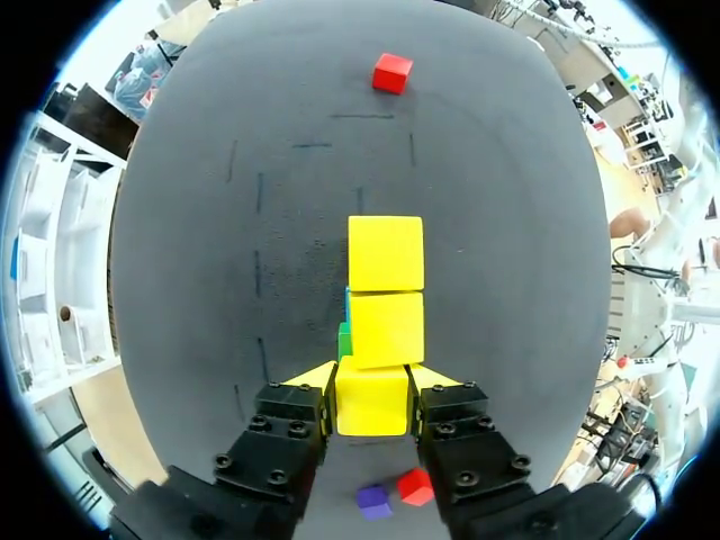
| point (x=334, y=90) vs the yellow cube at (x=371, y=401) nearer | yellow cube at (x=371, y=401) |
| closer to viewer point (x=178, y=221) vs point (x=495, y=144) | point (x=178, y=221) |
| measured depth of point (x=356, y=141) (meters) | 0.182 |
| est. distance the yellow cube at (x=371, y=401) to point (x=280, y=333) (meters) | 0.111 |
| depth to point (x=390, y=477) (meters) | 0.184 |
| point (x=241, y=282) depth (from camera) (meters) | 0.172 |
